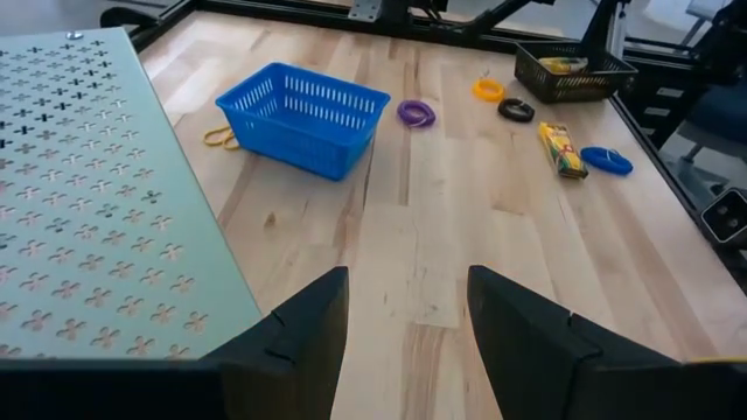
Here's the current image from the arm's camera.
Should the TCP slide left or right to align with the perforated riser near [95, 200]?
left
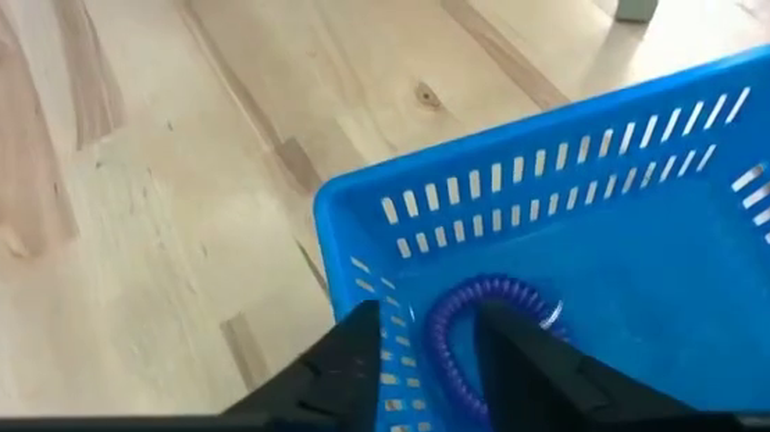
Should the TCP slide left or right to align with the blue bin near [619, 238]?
right
